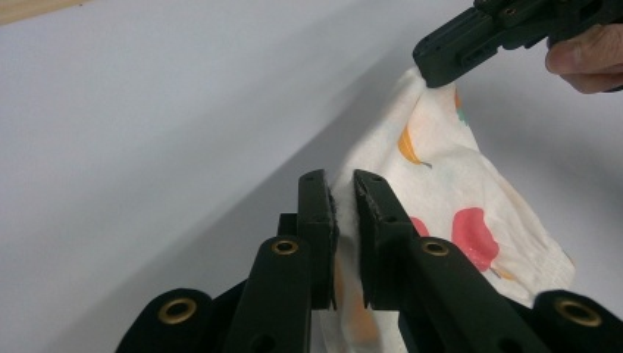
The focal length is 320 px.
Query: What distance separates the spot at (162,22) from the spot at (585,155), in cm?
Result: About 37 centimeters, straight-line.
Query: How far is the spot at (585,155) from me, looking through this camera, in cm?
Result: It's roughly 28 centimeters from the lens.
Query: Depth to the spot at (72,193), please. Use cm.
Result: 16 centimeters from the camera.
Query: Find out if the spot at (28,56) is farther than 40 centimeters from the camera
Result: no
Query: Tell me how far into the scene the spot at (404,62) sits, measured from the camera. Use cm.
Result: 28 centimeters or so.
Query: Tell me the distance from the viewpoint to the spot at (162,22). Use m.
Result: The spot at (162,22) sits about 0.23 meters away.
